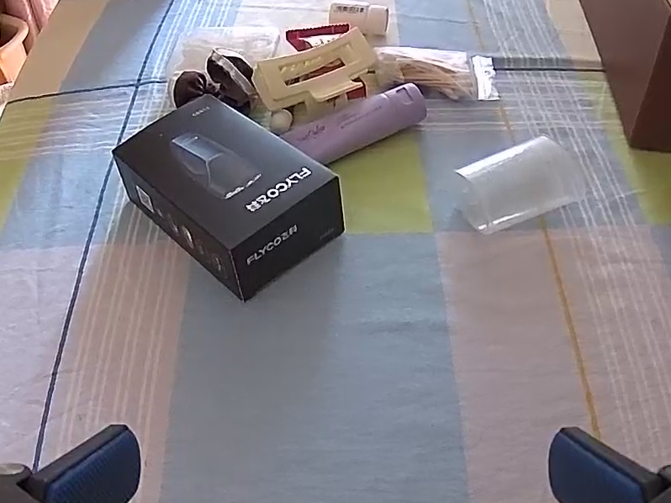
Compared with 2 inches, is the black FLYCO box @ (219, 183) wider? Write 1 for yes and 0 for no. 1
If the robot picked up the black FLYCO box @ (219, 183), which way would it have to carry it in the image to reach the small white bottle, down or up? up
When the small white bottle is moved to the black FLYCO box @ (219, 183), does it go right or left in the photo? left
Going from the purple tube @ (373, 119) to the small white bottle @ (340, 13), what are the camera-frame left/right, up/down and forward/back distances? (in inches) left by 0.9, then up by 4.4, then forward by 3.0
